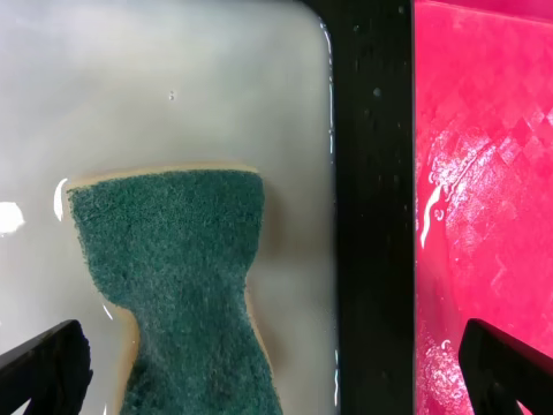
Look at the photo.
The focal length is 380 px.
How far does the point at (507, 95) sit from the point at (502, 76) (cm)? Format: JSON
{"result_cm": 0.9}
What is the distance between the camera and the point at (144, 136) (cm)? Format: JSON
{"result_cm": 12.6}
Along the viewing direction, how far away is the point at (454, 38) (cm)? Format: JSON
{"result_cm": 17.0}
Could you check if the point at (507, 95) is closer to the camera than 30 cm? Format: JSON
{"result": true}
